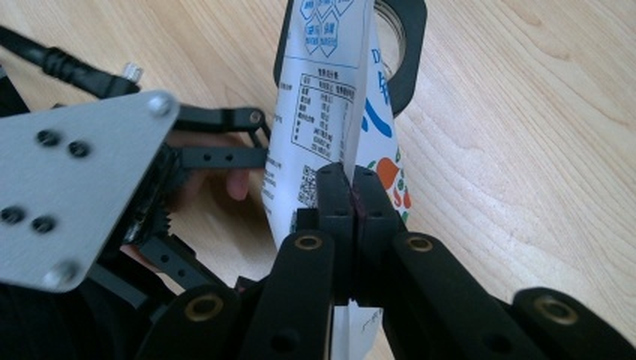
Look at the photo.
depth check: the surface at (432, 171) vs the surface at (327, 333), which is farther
the surface at (432, 171)
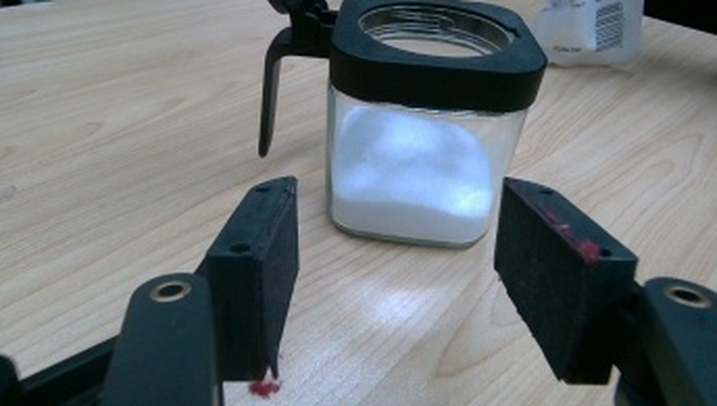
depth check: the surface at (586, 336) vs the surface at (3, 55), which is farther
the surface at (3, 55)
